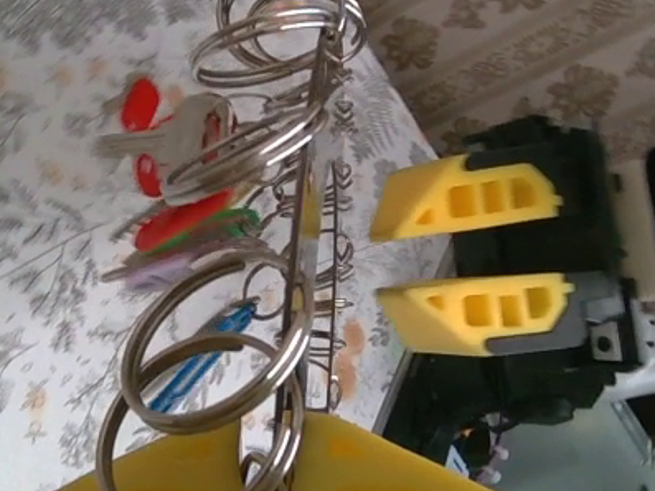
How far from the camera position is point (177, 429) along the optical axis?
0.076m

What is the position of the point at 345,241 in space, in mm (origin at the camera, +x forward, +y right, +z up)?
(553, 14, 4)

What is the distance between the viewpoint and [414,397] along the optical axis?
0.573m

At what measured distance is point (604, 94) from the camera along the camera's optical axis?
72.0 cm

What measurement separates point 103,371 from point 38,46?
206 millimetres

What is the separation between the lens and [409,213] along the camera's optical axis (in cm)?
21.5

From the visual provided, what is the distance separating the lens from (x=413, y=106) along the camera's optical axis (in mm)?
803

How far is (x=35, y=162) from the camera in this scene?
359 millimetres

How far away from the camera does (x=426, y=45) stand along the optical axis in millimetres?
753

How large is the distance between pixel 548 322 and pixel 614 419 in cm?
80.2

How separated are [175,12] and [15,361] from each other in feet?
0.994

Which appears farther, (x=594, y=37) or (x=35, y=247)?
(x=594, y=37)

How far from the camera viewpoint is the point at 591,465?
2.729ft

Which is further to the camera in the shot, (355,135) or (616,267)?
(355,135)

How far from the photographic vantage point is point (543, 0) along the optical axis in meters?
0.684

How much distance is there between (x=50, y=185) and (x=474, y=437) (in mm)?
462

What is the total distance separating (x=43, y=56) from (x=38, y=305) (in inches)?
6.32

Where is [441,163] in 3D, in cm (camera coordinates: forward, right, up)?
(22.1, 3.8, 2.8)

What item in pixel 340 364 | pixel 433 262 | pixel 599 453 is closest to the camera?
pixel 340 364

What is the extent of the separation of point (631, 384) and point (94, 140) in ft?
1.387

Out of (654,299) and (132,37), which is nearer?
(654,299)

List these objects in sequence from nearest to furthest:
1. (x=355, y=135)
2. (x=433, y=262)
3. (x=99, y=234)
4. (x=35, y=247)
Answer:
(x=35, y=247)
(x=99, y=234)
(x=355, y=135)
(x=433, y=262)

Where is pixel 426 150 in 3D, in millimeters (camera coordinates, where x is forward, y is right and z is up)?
(753, 112, 110)
